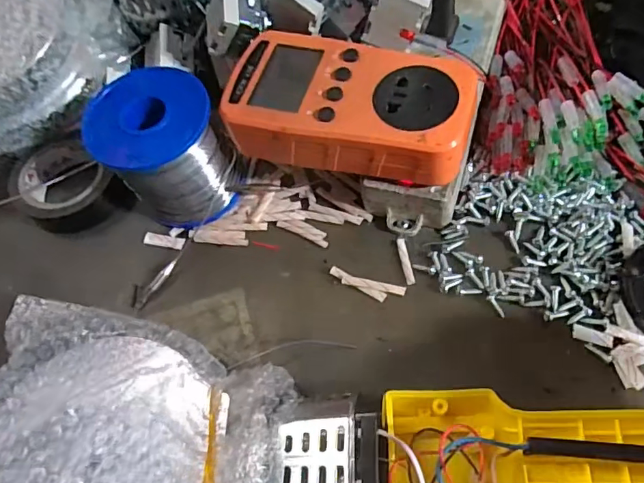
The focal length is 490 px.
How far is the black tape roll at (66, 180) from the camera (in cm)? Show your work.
Edges: (6, 185), (109, 184)
Physical span ≈ 6.4 cm
Span in pixels = √((109 - 6)² + (185 - 184)²) = 103 px
Depth = focal length · physical span / span in pixels = 490 · 6.4 / 103 = 30.4 cm
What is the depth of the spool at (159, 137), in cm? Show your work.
Edges: (134, 69), (183, 228)
Physical span ≈ 9.5 cm
Span in pixels = √((183 - 134)² + (228 - 69)²) = 166 px
Depth = focal length · physical span / span in pixels = 490 · 9.5 / 166 = 28.0 cm
